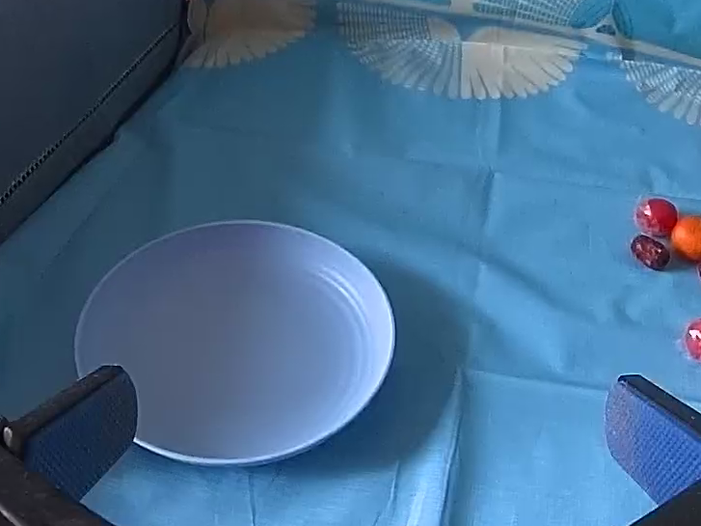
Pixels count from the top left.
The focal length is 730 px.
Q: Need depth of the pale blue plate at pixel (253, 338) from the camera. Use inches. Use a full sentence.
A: The depth of the pale blue plate at pixel (253, 338) is 17.5 in.
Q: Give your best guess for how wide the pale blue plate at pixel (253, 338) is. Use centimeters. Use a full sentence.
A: The pale blue plate at pixel (253, 338) is roughly 19.3 cm across.
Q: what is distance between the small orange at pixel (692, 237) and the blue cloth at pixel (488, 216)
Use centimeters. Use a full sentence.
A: The straight-line distance between the small orange at pixel (692, 237) and the blue cloth at pixel (488, 216) is 15.9 cm.
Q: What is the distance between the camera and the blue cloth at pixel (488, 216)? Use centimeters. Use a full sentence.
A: Relative to the camera, the blue cloth at pixel (488, 216) sits at a depth of 55.0 cm.
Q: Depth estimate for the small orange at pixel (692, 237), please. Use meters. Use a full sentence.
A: Measured from the camera, the small orange at pixel (692, 237) is 0.505 m away.
